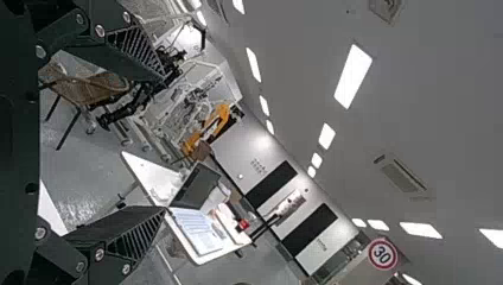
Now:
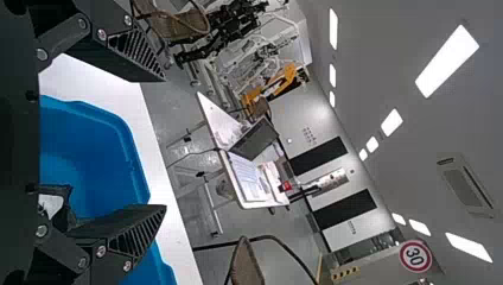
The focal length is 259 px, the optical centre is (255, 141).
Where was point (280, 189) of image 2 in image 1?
[238, 229]
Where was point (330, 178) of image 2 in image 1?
[288, 202]
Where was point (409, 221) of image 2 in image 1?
[368, 222]
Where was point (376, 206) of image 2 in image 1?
[337, 216]
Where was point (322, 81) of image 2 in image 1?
[256, 112]
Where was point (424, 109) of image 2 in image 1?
[349, 119]
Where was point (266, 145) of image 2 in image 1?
[210, 189]
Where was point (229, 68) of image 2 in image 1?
[162, 119]
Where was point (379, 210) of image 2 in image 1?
[340, 220]
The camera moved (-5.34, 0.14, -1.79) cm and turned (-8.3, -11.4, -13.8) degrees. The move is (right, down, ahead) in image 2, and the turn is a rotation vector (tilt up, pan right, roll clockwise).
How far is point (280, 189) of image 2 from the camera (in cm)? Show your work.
Same point in image 1: (238, 229)
Lens distortion: small
With the camera's turn undone = (238, 229) rotated by (8.3, 11.4, 13.8) degrees = (274, 189)
Shift in x = 274 - 280 = -6 px, too small to triangulate
Estimated depth ≈ 199.3 cm
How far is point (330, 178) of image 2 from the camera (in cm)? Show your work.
Same point in image 1: (288, 202)
Lens distortion: small
With the camera's turn undone = (288, 202) rotated by (8.3, 11.4, 13.8) degrees = (329, 178)
Shift in x = 329 - 330 = -1 px, too small to triangulate
Estimated depth ≈ 870.7 cm
